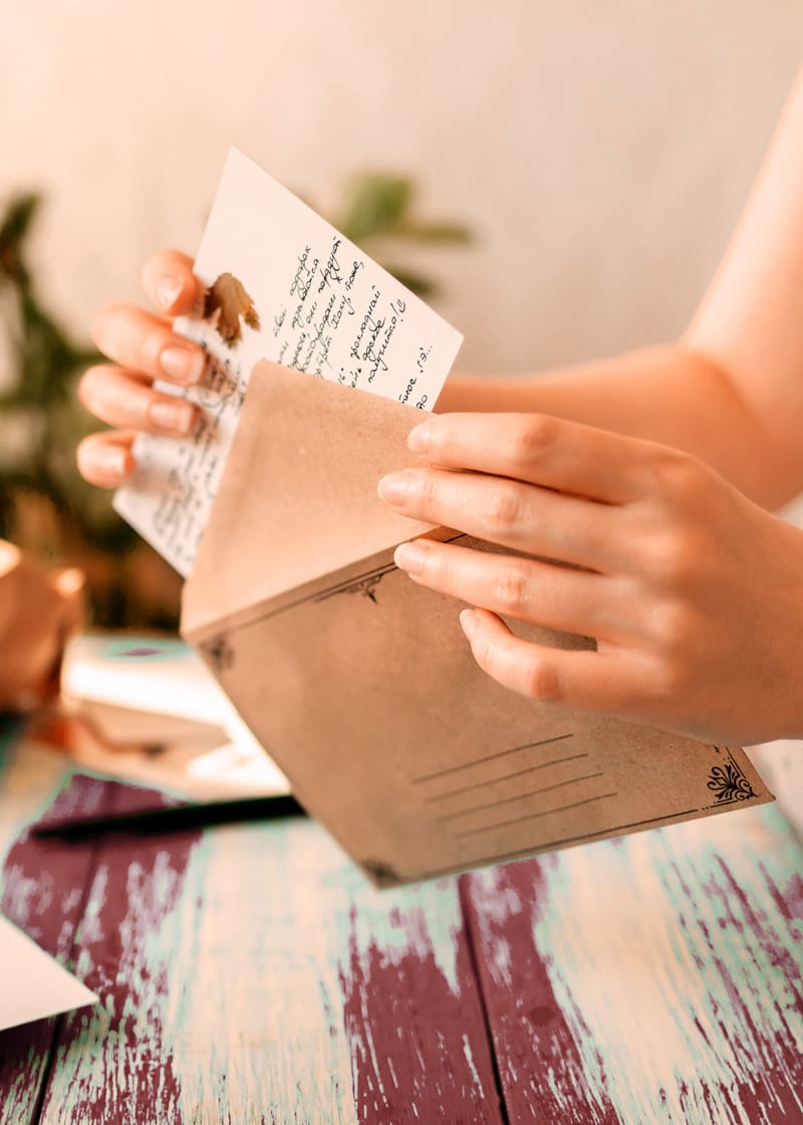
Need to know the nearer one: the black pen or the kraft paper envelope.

the kraft paper envelope

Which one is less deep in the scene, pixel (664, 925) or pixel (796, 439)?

pixel (664, 925)

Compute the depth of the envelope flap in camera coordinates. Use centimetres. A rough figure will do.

~52 cm

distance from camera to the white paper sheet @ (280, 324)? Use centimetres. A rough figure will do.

~53 cm

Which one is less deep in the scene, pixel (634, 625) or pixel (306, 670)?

pixel (634, 625)

